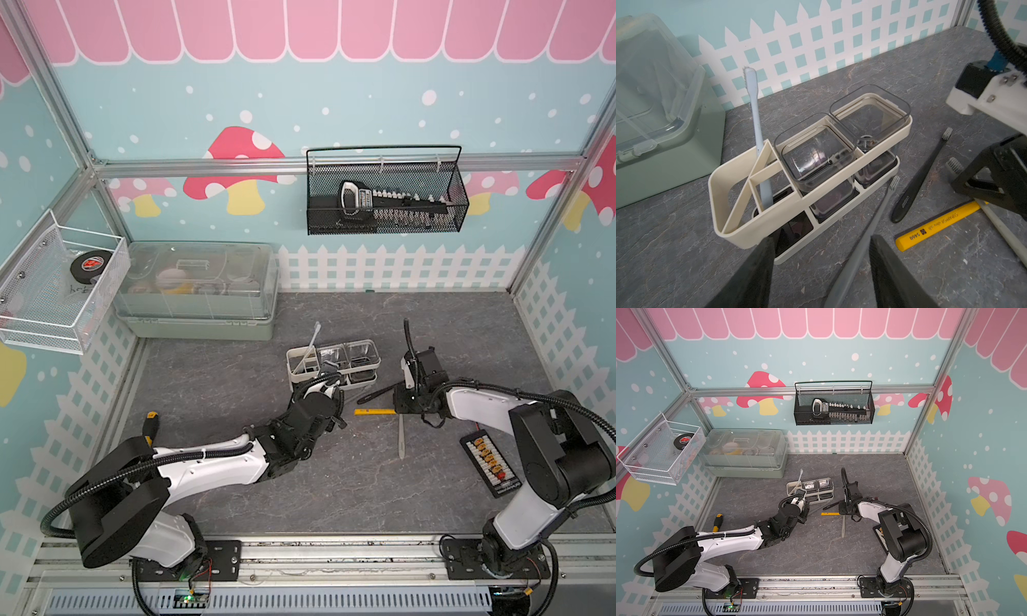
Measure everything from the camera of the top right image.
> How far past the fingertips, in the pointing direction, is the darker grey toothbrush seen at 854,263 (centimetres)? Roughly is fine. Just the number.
6
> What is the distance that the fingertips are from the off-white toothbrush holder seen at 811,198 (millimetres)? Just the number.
71
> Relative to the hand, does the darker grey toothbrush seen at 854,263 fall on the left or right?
right
